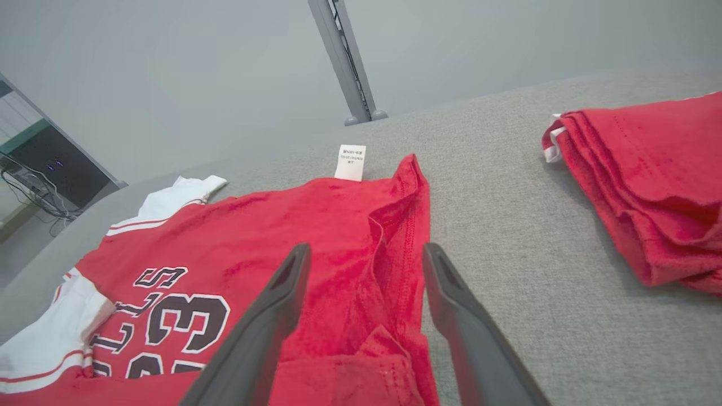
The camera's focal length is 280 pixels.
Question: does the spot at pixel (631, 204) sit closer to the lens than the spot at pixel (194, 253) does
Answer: Yes.

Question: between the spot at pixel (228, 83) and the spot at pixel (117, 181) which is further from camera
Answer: That would be the spot at pixel (117, 181).

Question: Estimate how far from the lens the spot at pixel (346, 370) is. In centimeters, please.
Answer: 13.3 cm.

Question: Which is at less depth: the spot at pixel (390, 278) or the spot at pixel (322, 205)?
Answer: the spot at pixel (390, 278)

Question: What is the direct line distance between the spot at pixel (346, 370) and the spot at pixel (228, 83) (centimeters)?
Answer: Around 76.4 cm, point to point.

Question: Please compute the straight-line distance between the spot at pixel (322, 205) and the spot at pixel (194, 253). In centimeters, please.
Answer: About 13.2 cm apart.

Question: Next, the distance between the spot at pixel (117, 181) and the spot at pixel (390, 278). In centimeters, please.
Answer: Best guess: 127.7 cm.

